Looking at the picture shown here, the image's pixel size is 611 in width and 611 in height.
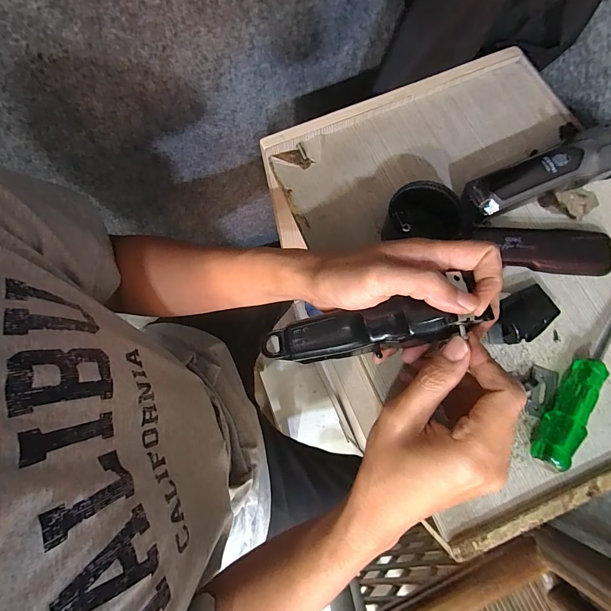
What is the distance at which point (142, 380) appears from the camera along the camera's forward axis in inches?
12.54

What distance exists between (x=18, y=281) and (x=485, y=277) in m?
0.31

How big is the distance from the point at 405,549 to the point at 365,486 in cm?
80.7

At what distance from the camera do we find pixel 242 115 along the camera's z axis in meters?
0.45

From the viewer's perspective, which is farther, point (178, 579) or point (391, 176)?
point (391, 176)

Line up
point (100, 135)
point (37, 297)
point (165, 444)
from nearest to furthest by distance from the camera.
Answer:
point (37, 297), point (165, 444), point (100, 135)

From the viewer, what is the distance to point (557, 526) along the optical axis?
2.290 ft

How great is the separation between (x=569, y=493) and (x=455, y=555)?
0.10 m

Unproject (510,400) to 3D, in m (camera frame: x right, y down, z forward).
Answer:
(0.118, 0.055, 0.202)

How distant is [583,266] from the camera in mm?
306

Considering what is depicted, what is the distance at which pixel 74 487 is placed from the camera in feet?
0.68

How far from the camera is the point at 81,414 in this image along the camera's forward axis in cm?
23.6

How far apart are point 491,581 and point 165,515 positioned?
66.3cm

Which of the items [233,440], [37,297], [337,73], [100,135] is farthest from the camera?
[233,440]

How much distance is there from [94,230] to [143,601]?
0.31 metres

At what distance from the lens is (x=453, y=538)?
26.2 cm

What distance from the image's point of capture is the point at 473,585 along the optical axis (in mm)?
638

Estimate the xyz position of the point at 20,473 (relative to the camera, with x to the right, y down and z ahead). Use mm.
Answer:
(-149, 88, 182)

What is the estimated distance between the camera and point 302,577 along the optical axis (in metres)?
0.27

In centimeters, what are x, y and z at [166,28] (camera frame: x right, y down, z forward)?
(-13.1, -26.0, 32.9)

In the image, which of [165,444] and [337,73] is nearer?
[165,444]

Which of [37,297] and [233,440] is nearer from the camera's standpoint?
[37,297]

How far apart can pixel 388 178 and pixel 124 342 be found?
0.977ft
